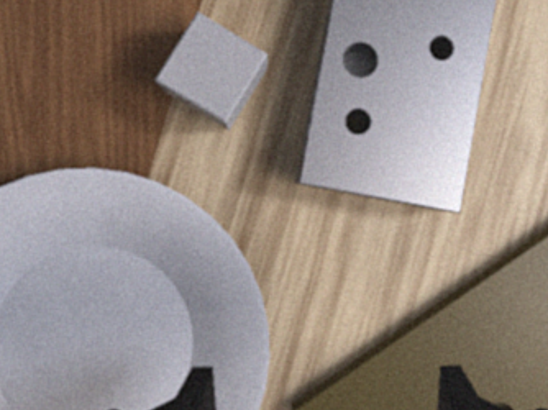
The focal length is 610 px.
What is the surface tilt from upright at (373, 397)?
Approximately 90°
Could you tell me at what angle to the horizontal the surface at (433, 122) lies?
Approximately 0°
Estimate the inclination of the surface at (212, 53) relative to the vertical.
Approximately 90°
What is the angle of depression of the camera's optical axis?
Approximately 88°
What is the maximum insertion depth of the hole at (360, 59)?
Approximately 0.02 metres
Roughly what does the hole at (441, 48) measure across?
Approximately 0.01 metres
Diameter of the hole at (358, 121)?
Approximately 0.01 metres
